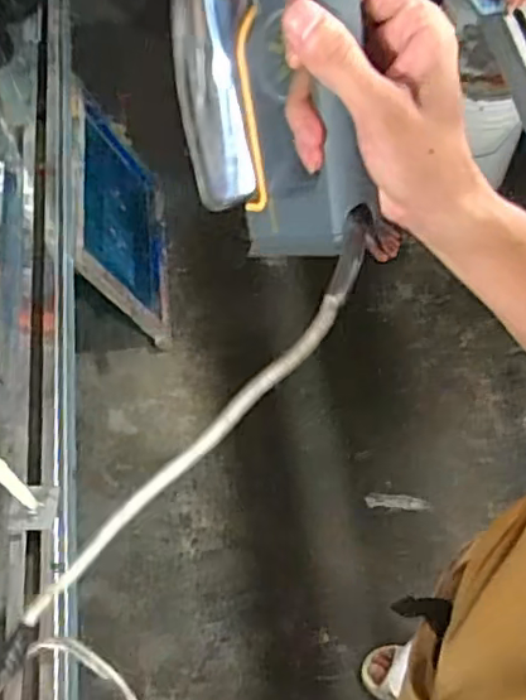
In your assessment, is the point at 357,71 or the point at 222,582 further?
the point at 222,582

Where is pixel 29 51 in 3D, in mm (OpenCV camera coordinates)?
(-317, -410, 1091)

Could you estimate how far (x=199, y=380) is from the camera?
70.94 inches

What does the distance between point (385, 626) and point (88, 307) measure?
1.008 meters

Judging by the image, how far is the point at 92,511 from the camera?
64.33 inches

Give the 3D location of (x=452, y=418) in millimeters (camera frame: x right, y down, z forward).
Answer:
(458, 166, 1686)

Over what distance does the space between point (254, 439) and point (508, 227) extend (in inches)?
50.86

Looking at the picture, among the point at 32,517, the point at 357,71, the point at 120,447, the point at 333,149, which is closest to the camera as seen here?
the point at 357,71

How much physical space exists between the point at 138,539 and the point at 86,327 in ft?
1.771

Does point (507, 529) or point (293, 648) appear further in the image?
point (293, 648)

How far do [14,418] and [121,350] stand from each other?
3.391 feet

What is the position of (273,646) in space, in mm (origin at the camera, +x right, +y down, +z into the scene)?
(22, 621, 1463)

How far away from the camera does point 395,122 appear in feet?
1.129

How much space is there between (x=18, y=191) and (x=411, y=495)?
101.2cm

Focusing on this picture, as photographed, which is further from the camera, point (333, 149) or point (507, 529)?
point (507, 529)

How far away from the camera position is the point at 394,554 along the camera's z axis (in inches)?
60.30

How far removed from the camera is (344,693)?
4.599ft

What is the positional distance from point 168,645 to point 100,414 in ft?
1.788

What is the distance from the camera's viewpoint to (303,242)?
1.368ft

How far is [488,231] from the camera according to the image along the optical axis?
38.4 centimetres

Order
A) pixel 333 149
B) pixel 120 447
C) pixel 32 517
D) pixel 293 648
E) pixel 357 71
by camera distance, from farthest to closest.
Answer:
pixel 120 447, pixel 293 648, pixel 32 517, pixel 333 149, pixel 357 71

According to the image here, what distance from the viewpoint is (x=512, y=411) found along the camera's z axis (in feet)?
5.482

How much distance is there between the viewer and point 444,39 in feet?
1.140
